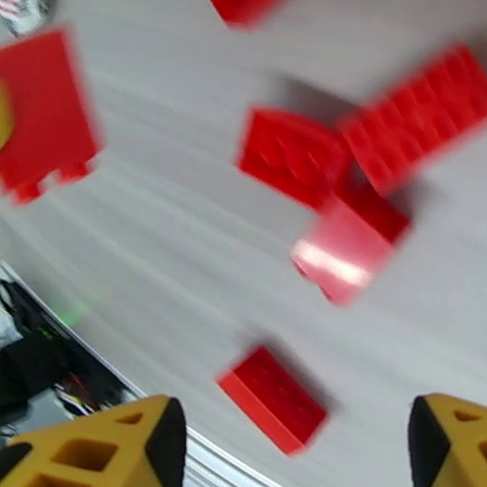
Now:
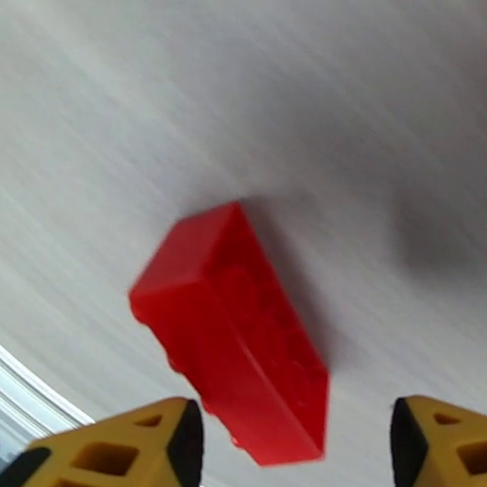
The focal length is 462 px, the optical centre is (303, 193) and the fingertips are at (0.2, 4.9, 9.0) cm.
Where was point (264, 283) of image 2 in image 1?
[278, 375]
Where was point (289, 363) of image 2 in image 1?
[290, 406]
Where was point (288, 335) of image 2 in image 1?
[294, 396]
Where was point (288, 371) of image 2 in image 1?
[288, 409]
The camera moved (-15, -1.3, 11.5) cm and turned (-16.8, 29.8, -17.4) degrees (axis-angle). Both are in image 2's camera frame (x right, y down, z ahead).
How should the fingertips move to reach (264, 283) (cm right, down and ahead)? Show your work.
Same point in image 1: (278, 375)
Lens distortion: small
Without the rotation = (278, 375) rotated by (16.8, -29.8, 17.4) degrees = (-26, 194)
Disparity in x = -26 - 264 = -290 px
Pixels from centre = -26 - 303 = -329 px
Depth = (focal length * move right - pixels from centre * move ahead) / disparity = (462 * (-15) - (-329) * 11.5) / (-290) = (-6930 - (-3783.5)) / (-290) = -3146.5 / (-290) = 10.8 cm
Right of the camera = (x - centre x) * depth / focal length = (264 - 303) * 10.8 / 462 = -0.9 cm
Down from the camera = (y - centre y) * depth / focal length = (283 - 193) * 10.8 / 462 = 2.1 cm
Offset = (right, down, depth) - fingertips = (-0.9, 2.1, 10.8) - (0.2, 4.9, 9.0) = (-1.1, -2.8, 1.8) cm
Would the fingertips close on that exact spot? no
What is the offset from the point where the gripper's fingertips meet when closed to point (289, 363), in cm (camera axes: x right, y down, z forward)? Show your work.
Same point in image 1: (290, 406)
Lens distortion: small
Without the rotation = (290, 406) rotated by (16.8, -29.8, 17.4) degrees = (-17, 228)
Disparity in x = -17 - 289 = -306 px
Pixels from centre = -17 - 303 = -320 px
Depth = (focal length * move right - pixels from centre * move ahead) / disparity = (462 * (-15) - (-320) * 11.5) / (-306) = (-6930 - (-3680)) / (-306) = -3250 / (-306) = 10.6 cm
Right of the camera ~ -0.3 cm
Down from the camera ~ 4.1 cm
Offset = (right, down, depth) - fingertips = (-0.3, 4.1, 10.6) - (0.2, 4.9, 9.0) = (-0.5, -0.8, 1.6) cm
Would the fingertips close on that exact spot? no
